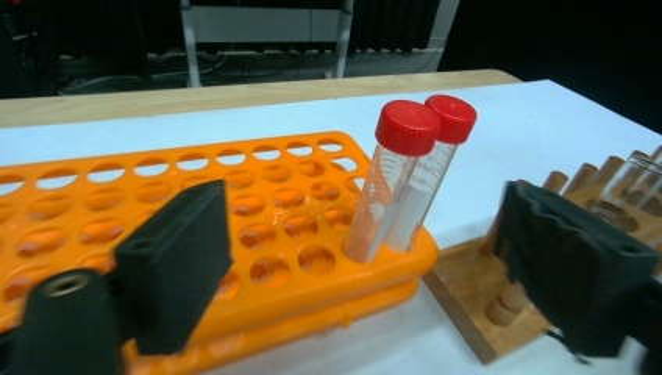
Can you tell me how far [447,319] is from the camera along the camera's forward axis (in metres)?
0.198

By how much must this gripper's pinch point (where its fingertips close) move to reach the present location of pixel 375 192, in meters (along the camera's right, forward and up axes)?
(0.007, 0.021, 0.005)

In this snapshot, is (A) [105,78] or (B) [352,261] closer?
(B) [352,261]

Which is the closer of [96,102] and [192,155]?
[192,155]

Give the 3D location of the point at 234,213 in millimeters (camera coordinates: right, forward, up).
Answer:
(-50, 179, -14)

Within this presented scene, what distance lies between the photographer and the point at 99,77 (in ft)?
5.266

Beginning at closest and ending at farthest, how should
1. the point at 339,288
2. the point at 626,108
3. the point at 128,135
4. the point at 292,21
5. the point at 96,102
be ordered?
the point at 339,288 → the point at 128,135 → the point at 96,102 → the point at 626,108 → the point at 292,21

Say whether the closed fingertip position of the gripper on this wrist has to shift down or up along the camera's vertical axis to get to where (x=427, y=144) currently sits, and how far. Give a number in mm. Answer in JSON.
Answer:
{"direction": "up", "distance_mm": 21}

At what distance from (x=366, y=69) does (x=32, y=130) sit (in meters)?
2.033

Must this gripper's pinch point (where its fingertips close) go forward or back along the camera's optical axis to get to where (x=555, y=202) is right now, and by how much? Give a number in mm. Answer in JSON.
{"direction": "back", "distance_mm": 34}

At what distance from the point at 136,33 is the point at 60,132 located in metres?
1.295

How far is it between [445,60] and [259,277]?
5.156 ft

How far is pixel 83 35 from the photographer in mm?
1460

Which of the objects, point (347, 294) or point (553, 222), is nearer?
point (553, 222)

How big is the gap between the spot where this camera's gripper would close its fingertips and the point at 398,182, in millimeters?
23

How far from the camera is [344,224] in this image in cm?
18.1

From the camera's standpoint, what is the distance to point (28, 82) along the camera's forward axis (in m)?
1.157

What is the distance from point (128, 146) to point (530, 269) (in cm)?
29.8

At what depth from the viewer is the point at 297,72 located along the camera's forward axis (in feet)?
6.425

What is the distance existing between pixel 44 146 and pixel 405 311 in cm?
29.8

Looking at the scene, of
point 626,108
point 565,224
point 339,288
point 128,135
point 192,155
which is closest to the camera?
point 565,224

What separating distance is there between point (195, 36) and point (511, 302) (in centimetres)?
165.1

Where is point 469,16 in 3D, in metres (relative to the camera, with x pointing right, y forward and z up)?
(0.554, 1.335, 0.680)

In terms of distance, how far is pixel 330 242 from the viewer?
16.8 centimetres

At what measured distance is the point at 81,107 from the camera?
34.8 cm

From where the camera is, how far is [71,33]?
4.870 feet

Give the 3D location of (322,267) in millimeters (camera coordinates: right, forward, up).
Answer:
(-3, 158, -38)
